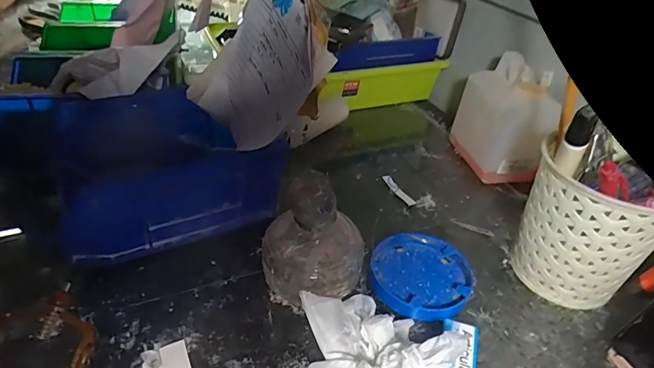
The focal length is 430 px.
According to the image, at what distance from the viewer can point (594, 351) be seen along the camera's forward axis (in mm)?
310

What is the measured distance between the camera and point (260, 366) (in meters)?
0.28

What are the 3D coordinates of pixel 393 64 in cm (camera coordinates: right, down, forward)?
(8.6, -15.5, 56.1)

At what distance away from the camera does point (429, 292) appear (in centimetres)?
34.1

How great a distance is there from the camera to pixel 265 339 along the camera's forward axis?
29.7 centimetres

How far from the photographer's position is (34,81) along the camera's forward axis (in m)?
0.44

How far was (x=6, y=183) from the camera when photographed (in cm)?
39.9

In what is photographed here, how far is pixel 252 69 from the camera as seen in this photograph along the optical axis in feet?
1.13

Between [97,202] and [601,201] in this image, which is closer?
[601,201]

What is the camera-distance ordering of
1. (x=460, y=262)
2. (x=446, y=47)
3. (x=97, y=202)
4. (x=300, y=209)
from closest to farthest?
(x=300, y=209) < (x=460, y=262) < (x=97, y=202) < (x=446, y=47)

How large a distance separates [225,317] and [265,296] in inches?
1.28

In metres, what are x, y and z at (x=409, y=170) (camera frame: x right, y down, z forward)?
(0.094, -0.016, 0.491)

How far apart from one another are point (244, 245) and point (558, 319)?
0.26 meters

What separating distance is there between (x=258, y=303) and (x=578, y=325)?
0.801 ft

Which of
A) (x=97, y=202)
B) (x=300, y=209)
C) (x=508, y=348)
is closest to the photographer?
(x=300, y=209)

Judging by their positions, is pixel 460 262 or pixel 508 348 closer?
pixel 508 348

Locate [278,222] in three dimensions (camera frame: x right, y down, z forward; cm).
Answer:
(-3.7, 2.9, 33.0)

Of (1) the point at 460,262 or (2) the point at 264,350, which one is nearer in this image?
(2) the point at 264,350

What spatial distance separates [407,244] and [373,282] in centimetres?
5.5

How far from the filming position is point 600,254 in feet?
0.98

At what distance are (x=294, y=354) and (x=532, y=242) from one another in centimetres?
20.2

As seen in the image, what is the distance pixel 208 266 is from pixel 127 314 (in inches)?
2.65

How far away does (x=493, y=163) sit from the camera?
0.45 meters
